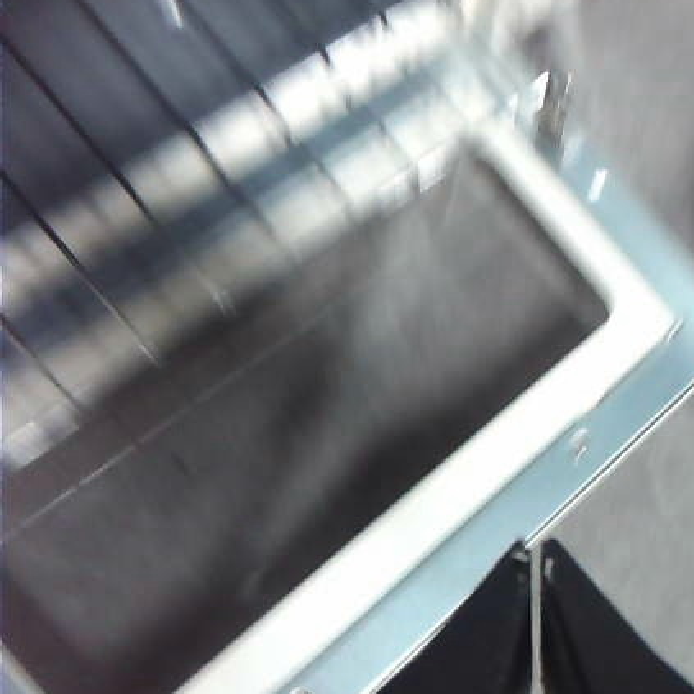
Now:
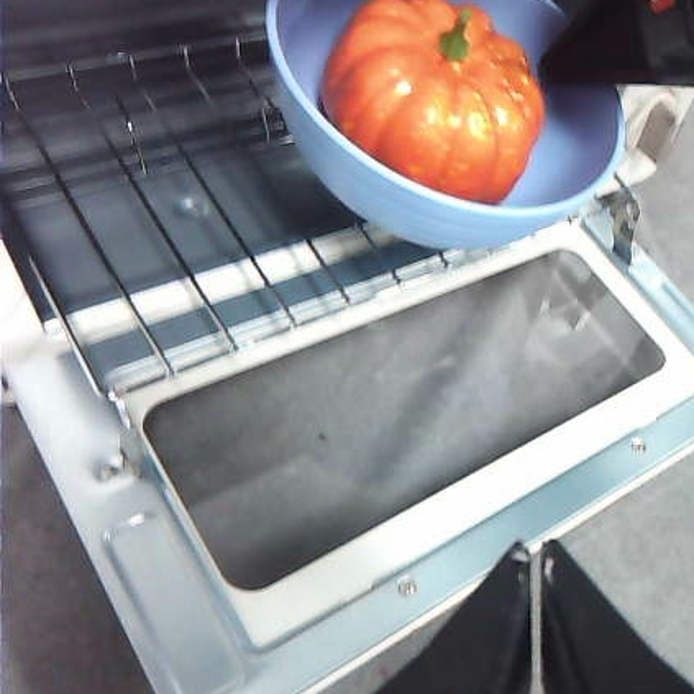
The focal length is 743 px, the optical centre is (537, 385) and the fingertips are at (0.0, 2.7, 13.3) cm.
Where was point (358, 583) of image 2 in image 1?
out of view
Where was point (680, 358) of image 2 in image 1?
[635, 295]
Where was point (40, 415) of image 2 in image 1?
out of view
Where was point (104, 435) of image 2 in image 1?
out of view
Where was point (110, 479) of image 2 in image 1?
out of view
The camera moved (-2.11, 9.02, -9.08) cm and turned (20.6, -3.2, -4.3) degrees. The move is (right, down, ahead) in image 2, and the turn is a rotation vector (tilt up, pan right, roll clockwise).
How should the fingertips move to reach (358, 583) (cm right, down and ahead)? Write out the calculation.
Match in image 1: out of view, so can't triangulate
Depth: about 27.3 cm
Right of the camera = (x - centre x) * depth / focal length = (358 - 537) * 27.3 / 743 = -6.6 cm
Down from the camera = (y - centre y) * depth / focal length = (583 - 385) * 27.3 / 743 = 7.3 cm
From the fingertips = (right, down, depth) - fingertips = (-6.6, 7.3, 27.3) - (0.0, 2.7, 13.3) = (-6.6, 4.6, 14.0) cm
Between the fingers? no
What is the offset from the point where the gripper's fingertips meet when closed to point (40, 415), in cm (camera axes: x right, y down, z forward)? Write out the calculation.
Match in image 1: out of view, so can't triangulate
Depth: about 28.2 cm
Right of the camera: about -18.7 cm
Down from the camera: about 1.2 cm
From the fingertips = (right, down, depth) - fingertips = (-18.7, 1.2, 28.2) - (0.0, 2.7, 13.3) = (-18.7, -1.5, 14.9) cm
Between the fingers? no
